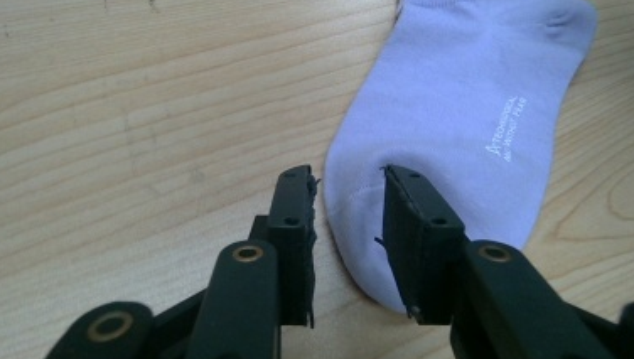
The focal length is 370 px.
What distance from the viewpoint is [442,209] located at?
0.079 meters

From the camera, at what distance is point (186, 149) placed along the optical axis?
0.141 meters

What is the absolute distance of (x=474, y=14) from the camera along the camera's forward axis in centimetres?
17.5

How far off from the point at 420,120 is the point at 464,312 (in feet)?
0.306

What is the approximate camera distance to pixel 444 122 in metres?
0.150

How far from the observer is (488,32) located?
17.2 centimetres

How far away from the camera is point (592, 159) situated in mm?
154

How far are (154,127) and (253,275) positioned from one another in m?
0.103

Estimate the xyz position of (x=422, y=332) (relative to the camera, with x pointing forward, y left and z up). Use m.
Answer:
(0.118, -0.034, -0.049)

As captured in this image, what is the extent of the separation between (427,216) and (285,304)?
1.36 inches

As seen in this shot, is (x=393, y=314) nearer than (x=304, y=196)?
No

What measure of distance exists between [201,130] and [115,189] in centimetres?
3.8

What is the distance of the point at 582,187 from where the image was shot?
5.80 inches

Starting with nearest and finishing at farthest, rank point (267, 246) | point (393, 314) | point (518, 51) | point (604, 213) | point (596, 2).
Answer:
point (267, 246) < point (393, 314) < point (604, 213) < point (518, 51) < point (596, 2)

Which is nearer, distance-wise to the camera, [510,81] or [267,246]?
[267,246]

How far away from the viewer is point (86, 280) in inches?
4.60

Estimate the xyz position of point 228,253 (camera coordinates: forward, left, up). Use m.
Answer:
(0.071, 0.017, -0.014)

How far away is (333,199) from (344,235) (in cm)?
1.5

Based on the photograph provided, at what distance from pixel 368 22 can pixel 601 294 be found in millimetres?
148

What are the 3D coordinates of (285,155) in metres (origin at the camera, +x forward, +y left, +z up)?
(0.143, 0.012, 0.009)

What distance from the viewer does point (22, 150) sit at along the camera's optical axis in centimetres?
13.5

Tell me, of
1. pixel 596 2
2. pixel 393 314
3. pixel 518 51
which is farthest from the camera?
pixel 596 2

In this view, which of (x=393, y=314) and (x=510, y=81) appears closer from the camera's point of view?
(x=393, y=314)
